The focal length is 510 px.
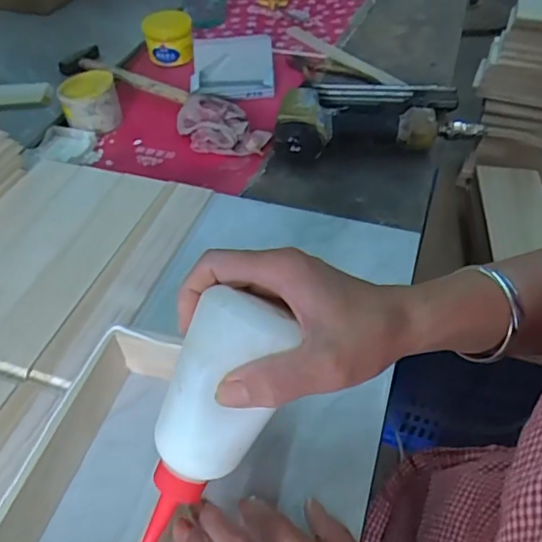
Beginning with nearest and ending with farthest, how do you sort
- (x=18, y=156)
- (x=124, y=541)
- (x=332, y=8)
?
(x=124, y=541) → (x=18, y=156) → (x=332, y=8)

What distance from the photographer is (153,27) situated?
32.64 inches

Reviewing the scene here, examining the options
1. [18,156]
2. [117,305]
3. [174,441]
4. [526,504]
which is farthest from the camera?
[18,156]

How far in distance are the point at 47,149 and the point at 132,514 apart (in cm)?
53.5

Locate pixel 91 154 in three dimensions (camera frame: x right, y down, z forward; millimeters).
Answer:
(-249, -161, 699)

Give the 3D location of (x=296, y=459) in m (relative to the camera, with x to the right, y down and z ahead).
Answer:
(0.019, 0.139, 0.373)

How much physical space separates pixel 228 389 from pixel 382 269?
0.299m

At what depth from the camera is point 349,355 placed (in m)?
0.252

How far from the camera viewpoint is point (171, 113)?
73.1 cm

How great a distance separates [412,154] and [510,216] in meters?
0.405

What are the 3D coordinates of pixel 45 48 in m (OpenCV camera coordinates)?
(-0.476, -0.471, 1.066)

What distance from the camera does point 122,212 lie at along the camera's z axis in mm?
570

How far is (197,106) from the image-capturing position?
2.284ft

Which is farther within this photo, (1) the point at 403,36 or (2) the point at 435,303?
(1) the point at 403,36

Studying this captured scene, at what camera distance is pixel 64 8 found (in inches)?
42.38

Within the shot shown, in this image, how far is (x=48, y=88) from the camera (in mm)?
771

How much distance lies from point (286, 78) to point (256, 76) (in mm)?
48

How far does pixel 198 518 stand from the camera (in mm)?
314

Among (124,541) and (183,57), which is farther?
(183,57)

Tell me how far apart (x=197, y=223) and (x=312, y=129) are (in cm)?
18.6

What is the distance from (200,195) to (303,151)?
5.52 inches

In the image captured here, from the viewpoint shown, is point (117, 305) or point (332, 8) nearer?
point (117, 305)

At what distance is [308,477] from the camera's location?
0.368 m
